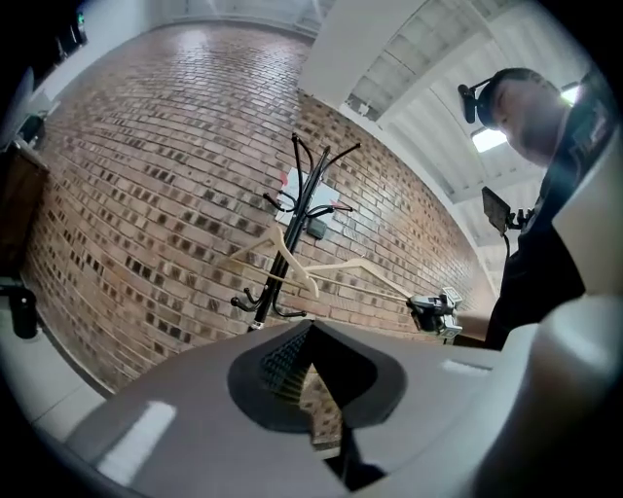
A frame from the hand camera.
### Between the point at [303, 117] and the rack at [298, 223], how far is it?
877 millimetres

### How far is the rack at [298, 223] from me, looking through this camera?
487 millimetres

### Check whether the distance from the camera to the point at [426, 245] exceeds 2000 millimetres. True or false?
false

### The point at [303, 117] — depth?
808 millimetres

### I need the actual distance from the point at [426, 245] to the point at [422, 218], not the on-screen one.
249 millimetres

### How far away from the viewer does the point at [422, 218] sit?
1126 millimetres

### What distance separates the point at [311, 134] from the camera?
807 millimetres

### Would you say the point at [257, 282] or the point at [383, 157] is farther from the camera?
the point at [383, 157]

